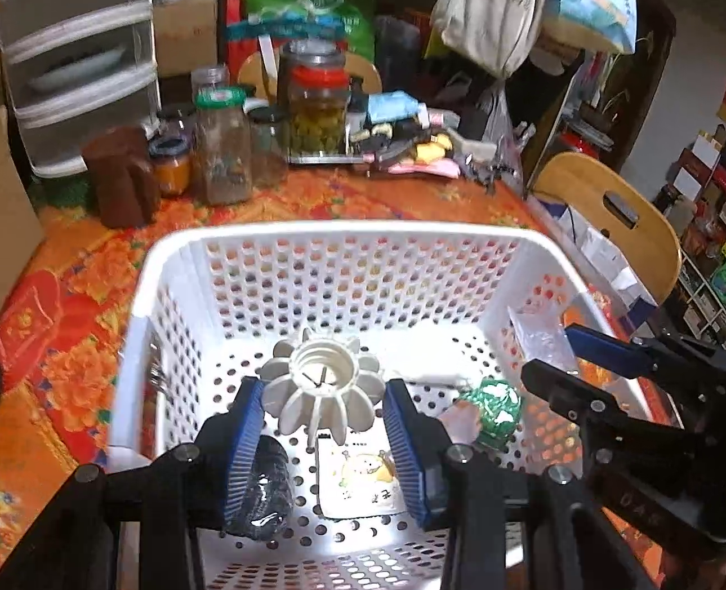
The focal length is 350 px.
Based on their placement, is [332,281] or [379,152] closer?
[332,281]

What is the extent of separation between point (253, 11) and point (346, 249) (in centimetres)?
86.4

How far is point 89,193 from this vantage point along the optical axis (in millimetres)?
363

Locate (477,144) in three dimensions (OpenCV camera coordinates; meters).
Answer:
(0.234, -0.295, 0.618)

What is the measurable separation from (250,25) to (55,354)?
2.878 feet

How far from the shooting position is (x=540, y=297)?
0.271 meters

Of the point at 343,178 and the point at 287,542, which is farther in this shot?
the point at 343,178

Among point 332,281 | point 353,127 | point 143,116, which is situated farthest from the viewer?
point 353,127

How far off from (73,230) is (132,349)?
0.357m

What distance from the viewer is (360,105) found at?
1.736 feet

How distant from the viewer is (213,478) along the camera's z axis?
0.064 meters

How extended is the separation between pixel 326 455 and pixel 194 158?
38.6 centimetres

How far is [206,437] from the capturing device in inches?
3.07

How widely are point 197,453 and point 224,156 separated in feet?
1.248

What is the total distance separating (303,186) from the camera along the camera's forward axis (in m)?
0.471

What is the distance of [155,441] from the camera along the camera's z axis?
0.142m

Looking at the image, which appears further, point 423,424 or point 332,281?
point 332,281

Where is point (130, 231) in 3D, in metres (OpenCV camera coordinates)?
(-0.286, -0.081, 0.355)

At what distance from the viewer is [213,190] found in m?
0.391

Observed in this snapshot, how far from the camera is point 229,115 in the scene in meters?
0.333

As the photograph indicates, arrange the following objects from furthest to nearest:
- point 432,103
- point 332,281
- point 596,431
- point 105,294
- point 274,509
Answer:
point 432,103 → point 105,294 → point 332,281 → point 274,509 → point 596,431

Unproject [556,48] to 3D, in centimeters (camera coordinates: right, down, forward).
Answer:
(51.2, -60.9, 60.5)

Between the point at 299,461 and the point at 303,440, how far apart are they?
0.056 ft
